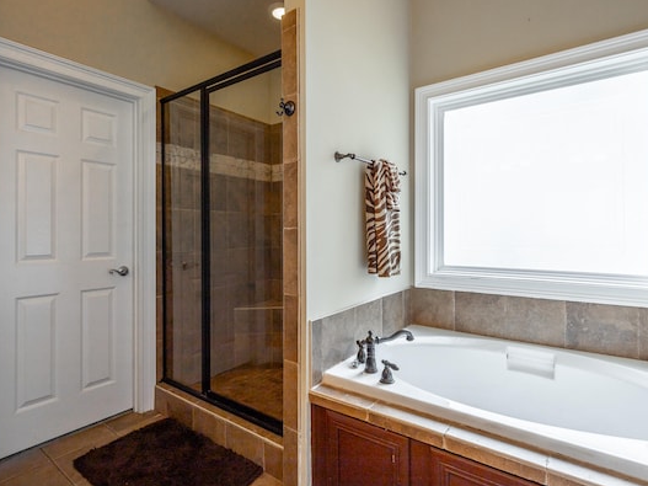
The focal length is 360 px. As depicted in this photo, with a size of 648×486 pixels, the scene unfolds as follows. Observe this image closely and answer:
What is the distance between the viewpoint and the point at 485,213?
217cm

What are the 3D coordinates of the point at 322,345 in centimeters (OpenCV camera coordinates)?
(-1, 45, 157)

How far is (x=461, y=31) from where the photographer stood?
2.13 metres

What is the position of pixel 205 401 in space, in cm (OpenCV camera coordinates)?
(-70, 94, 213)

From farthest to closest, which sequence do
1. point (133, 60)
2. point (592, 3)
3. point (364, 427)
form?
point (133, 60), point (592, 3), point (364, 427)

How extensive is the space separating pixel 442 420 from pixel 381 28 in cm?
197

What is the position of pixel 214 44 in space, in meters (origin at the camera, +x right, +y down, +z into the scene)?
(-0.85, -1.54, 2.77)

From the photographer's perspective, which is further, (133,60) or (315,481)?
(133,60)

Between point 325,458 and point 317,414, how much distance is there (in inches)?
7.1

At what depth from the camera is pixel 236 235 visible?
2.47 m

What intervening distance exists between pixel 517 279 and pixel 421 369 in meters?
0.73

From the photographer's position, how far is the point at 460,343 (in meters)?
2.02

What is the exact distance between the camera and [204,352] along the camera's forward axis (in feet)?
7.54

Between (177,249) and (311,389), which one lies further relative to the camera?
(177,249)

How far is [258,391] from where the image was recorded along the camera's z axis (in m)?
2.06

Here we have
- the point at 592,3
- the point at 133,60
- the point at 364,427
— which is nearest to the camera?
the point at 364,427

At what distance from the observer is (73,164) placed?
2.04 metres

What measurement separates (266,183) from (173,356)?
1318mm

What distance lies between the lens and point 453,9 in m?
2.16

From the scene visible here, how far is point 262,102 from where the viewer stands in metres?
2.23

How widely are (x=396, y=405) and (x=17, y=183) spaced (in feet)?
6.95

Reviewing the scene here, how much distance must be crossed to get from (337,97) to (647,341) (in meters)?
1.84

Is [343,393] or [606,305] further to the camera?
[606,305]
